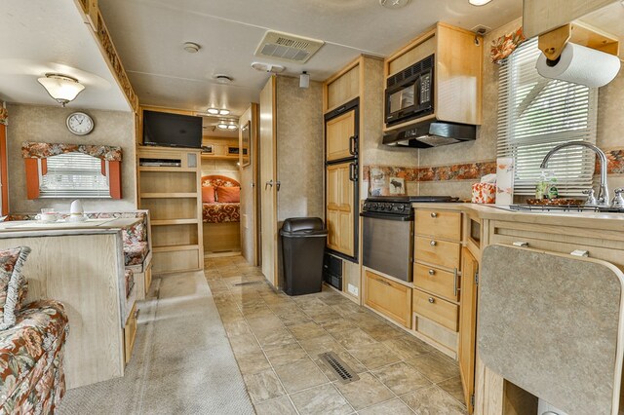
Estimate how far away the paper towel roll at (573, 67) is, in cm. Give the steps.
Edge pixels: (538, 56), (618, 72)
True size: about 38.5 cm
Size in the image = sqrt((618 - 538)^2 + (72 - 56)^2) = 82 px
Focal length: about 300 px
Depth = focal length * true size / size in the image = 300 * 38.5 / 82 = 140.9 cm
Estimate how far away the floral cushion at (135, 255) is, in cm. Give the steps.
Edge pixels: (123, 251), (150, 251)
True size: about 26.3 cm
Size in the image = 150 - 123 = 27 px
Depth = focal length * true size / size in the image = 300 * 26.3 / 27 = 292.2 cm
